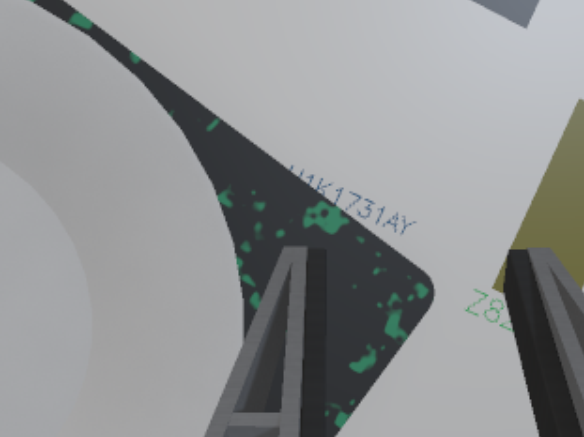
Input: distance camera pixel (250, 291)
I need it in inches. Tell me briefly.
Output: Somewhere near 12.1 inches.
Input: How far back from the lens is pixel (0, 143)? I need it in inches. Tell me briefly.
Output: 11.2 inches or so.
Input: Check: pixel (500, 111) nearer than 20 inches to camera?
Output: yep
